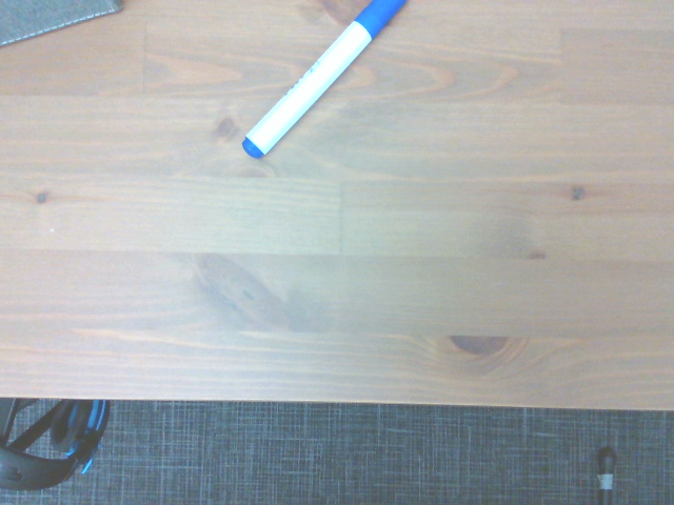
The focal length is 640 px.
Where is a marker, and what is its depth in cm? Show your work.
Pixel: (316, 79)
Edges: (314, 64), (333, 82)
Span in the image = √((333 - 314)² + (82 - 64)²) = 26 px
True span ≈ 1.5 cm
Distance from the camera = focal length × true span / span in the image = 640 × 1.5 / 26 = 36.9 cm
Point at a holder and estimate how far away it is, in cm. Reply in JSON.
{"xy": [53, 16], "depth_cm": 36.7}
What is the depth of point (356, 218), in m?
0.380
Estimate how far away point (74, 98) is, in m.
0.384
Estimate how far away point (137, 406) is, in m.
1.052
